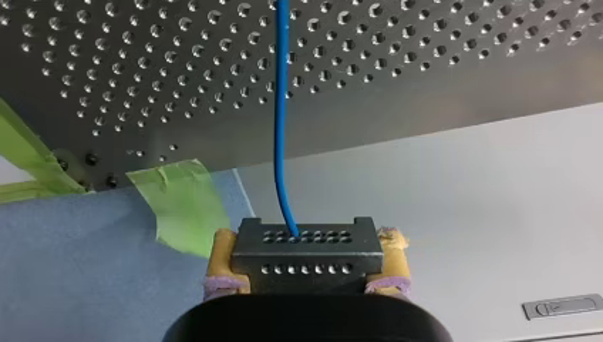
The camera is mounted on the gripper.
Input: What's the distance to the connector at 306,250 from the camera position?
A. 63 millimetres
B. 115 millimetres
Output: B
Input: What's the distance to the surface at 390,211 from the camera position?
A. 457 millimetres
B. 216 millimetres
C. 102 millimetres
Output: A
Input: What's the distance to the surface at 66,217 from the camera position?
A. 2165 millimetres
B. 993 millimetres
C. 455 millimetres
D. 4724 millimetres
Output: C
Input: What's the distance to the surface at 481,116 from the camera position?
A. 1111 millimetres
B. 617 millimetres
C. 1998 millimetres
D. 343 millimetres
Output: D
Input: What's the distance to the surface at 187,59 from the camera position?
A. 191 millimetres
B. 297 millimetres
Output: B
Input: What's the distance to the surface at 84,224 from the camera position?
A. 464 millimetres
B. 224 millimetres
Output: A
